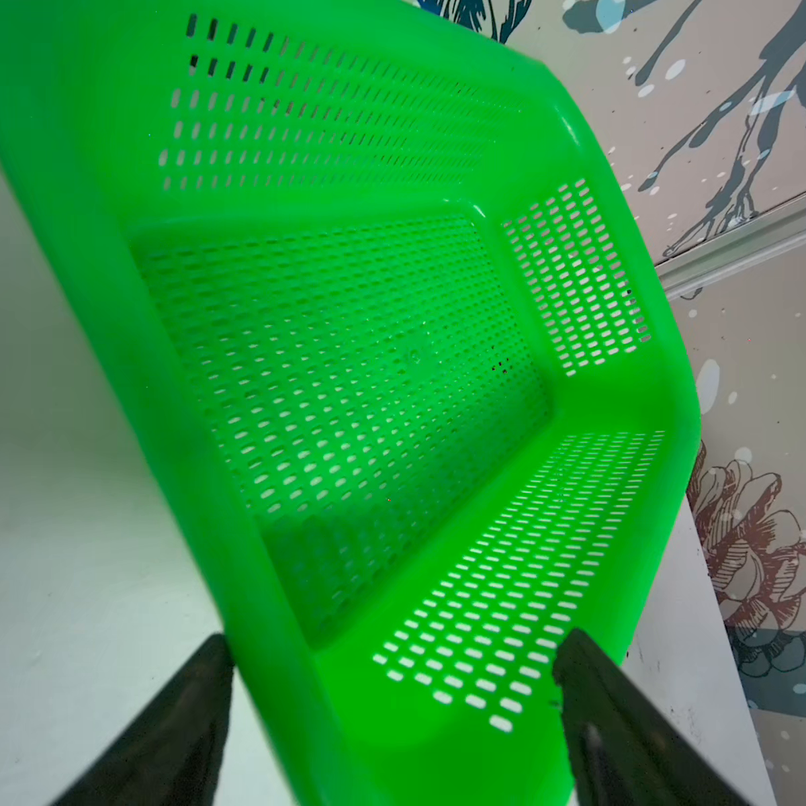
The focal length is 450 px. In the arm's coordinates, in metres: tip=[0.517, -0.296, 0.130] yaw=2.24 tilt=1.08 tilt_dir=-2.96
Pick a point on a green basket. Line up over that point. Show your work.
Green basket: pixel (318, 191)
Going straight down, the gripper lands at: (195, 640)
Gap right in the picture ~ 0.019 m
Gap up in the picture ~ 0.199 m
Picture right, in the arm's axes = (cos(yaw), sin(yaw)) = (cos(2.24), sin(2.24)) = (-0.620, 0.784)
Picture up, in the arm's axes = (-sin(yaw), cos(yaw)) = (-0.784, -0.620)
Move = gap right * picture right + gap up * picture up = 0.019 * (-0.620, 0.784) + 0.199 * (-0.784, -0.620) = (-0.168, -0.108) m
Goal = tip + move = (0.517, -0.296) + (-0.168, -0.108) = (0.349, -0.404) m
Distance to move = sqrt((-0.168)**2 + (-0.108)**2) = 0.200 m
Lined up already (within 0.02 m)? 0.200 >= 0.02, so no
